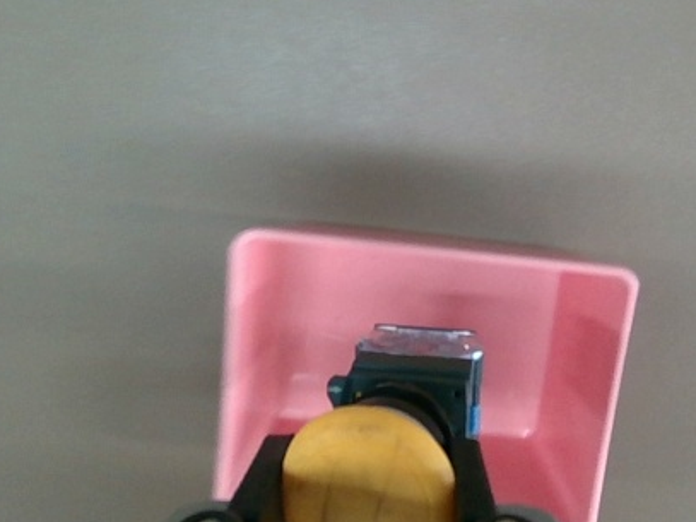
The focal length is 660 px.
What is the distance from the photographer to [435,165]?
0.955 feet

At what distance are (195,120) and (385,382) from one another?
17.0cm

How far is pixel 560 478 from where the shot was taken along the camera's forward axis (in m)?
0.281

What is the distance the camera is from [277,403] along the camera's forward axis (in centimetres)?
31.6

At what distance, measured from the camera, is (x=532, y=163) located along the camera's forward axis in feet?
0.948

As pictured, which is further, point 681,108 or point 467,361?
point 681,108

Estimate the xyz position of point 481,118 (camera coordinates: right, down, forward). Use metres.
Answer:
(0.059, -0.063, 0.286)

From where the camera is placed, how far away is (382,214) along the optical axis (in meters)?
0.297

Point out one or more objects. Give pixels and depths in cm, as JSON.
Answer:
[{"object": "pink bin", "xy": [595, 389], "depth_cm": 25.4}]

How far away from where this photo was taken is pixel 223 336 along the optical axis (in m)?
0.311

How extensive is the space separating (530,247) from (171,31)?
0.180 m

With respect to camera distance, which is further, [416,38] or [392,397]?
[416,38]

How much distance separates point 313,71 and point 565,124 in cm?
11.3

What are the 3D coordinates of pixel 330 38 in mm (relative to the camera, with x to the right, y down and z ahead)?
(-7, -96, 283)

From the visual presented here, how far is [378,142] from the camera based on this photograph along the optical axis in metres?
0.290

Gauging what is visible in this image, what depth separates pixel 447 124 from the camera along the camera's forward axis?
28.7 centimetres

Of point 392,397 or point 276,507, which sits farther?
point 392,397

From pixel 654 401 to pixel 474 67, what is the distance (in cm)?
18.1
